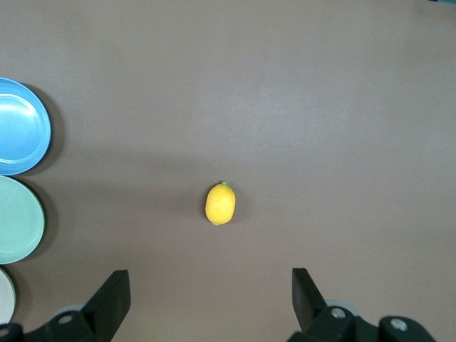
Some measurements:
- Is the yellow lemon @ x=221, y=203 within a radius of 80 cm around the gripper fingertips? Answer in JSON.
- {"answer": true}
